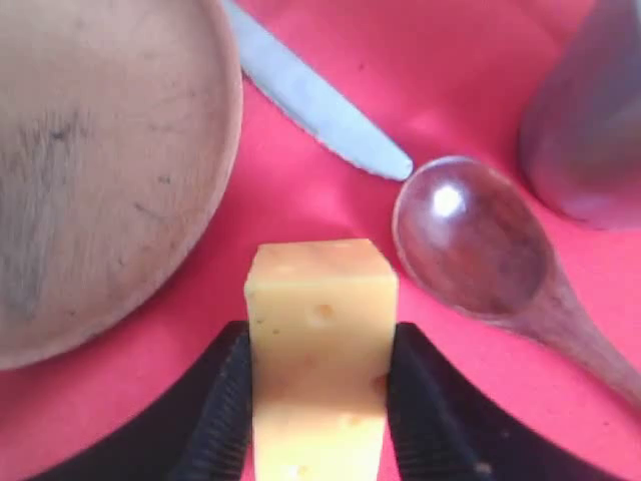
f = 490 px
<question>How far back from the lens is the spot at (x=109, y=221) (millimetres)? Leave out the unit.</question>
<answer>150</answer>
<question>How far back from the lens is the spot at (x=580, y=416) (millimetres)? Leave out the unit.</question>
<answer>146</answer>
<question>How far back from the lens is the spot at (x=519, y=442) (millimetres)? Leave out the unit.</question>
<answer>70</answer>
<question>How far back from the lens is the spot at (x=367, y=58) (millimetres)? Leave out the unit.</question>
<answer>171</answer>
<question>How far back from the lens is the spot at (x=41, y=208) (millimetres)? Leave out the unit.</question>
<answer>152</answer>
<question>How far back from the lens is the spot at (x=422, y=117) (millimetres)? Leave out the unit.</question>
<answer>167</answer>
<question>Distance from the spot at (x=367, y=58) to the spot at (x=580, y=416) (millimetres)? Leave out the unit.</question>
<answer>131</answer>
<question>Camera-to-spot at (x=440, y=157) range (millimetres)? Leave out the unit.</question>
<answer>164</answer>
